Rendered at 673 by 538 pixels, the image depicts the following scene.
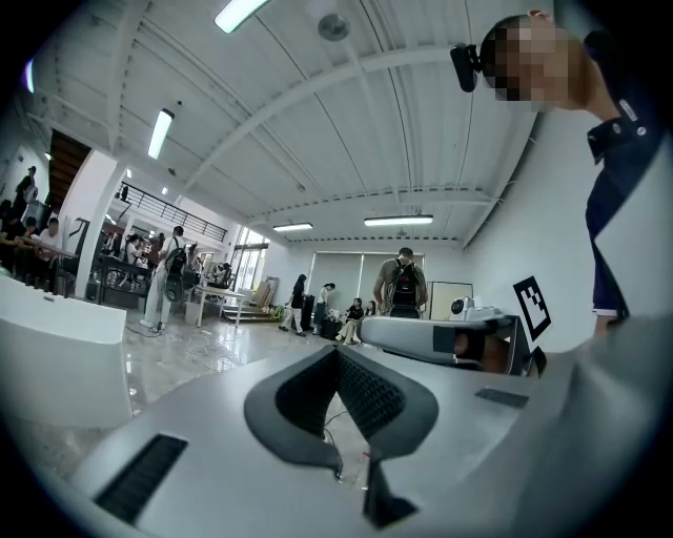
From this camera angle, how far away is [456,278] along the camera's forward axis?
11.163ft

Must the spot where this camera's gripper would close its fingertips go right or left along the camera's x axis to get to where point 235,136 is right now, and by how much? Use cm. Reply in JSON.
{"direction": "left", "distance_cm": 125.8}

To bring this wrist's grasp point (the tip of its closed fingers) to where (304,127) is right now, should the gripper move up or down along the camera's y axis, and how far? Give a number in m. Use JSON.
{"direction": "up", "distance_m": 1.717}

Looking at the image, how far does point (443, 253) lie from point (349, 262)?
2.67 meters

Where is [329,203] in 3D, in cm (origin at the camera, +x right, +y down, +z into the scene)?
(-12.3, -125.9, 296.8)

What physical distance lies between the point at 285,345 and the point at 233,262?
216.23 inches

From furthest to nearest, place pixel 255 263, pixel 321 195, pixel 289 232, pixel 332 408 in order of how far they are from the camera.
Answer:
pixel 255 263
pixel 289 232
pixel 321 195
pixel 332 408

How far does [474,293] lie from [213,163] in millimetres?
5713

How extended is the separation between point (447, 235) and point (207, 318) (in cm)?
618.9

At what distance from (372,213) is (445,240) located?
2.14 metres

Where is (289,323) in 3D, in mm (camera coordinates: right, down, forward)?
(-1350, 1628, 4396)

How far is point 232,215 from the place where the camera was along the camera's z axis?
12.446 feet

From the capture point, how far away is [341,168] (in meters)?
2.12

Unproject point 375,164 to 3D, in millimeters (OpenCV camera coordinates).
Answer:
(553, -1433, 1938)

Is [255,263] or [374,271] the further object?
[255,263]

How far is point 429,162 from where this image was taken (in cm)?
167.6

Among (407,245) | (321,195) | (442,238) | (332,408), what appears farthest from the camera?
(407,245)

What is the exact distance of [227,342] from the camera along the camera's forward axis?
7.499 ft

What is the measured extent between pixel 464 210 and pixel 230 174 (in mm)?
4384

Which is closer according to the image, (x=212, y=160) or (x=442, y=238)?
(x=212, y=160)

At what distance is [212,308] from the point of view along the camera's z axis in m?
3.54

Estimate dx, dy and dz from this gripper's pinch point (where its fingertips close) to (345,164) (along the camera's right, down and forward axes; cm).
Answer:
(12.8, -153.5, 192.7)

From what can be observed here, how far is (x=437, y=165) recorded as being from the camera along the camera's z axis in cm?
167.7

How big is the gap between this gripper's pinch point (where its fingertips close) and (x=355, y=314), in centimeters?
431.8

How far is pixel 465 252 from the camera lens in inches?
134.55

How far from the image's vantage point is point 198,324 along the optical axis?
7.998 ft
